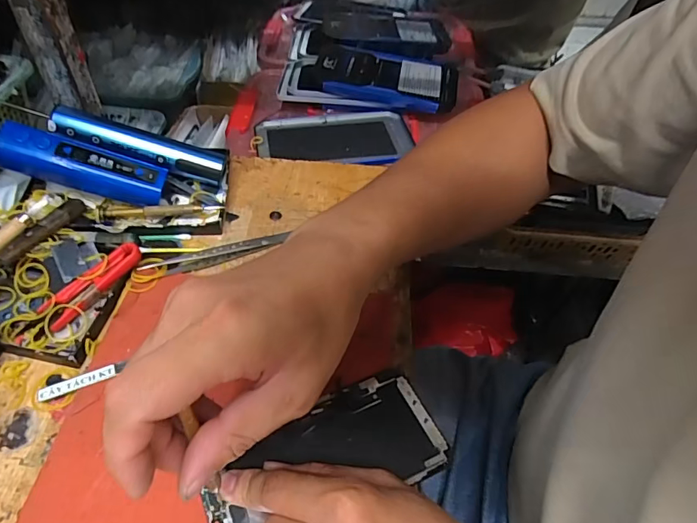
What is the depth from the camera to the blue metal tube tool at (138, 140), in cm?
41.9
